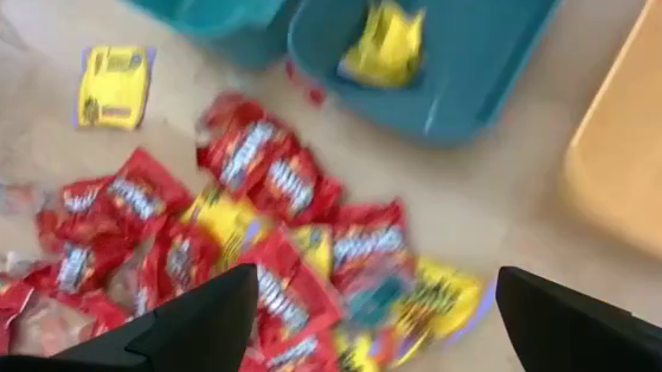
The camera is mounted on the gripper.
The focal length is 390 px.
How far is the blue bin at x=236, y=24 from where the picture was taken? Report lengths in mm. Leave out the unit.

258

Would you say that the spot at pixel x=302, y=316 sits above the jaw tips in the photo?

no

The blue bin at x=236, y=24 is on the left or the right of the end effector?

left

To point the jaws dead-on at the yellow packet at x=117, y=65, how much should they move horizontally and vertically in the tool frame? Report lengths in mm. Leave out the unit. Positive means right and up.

[-227, 59]

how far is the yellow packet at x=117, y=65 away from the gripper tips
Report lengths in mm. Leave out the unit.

375

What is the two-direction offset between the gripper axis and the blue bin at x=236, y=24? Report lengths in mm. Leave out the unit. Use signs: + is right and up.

[-84, 84]

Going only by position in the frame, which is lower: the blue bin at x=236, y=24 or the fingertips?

the fingertips

